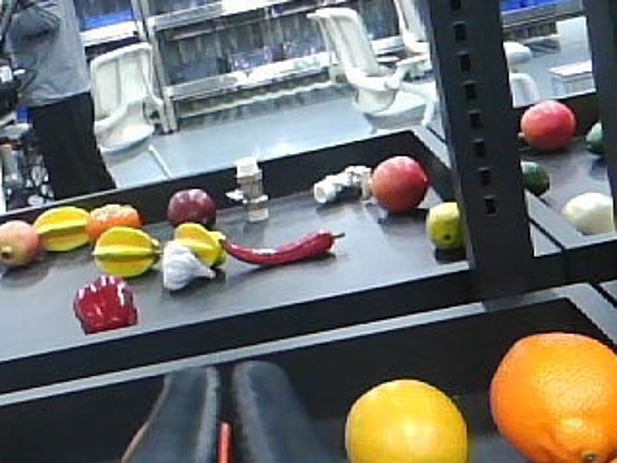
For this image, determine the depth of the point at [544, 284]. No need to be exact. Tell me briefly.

The depth of the point at [544, 284] is 35 in.

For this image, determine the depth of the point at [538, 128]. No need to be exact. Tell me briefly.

The depth of the point at [538, 128] is 59 in.

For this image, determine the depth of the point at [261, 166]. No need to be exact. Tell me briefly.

The depth of the point at [261, 166] is 66 in.

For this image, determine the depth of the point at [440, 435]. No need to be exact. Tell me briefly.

The depth of the point at [440, 435] is 27 in.

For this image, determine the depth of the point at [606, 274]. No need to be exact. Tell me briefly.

The depth of the point at [606, 274] is 35 in.

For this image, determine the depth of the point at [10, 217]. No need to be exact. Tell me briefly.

The depth of the point at [10, 217] is 75 in.

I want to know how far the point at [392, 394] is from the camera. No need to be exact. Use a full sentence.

From the look of it, the point at [392, 394] is 28 in from the camera.

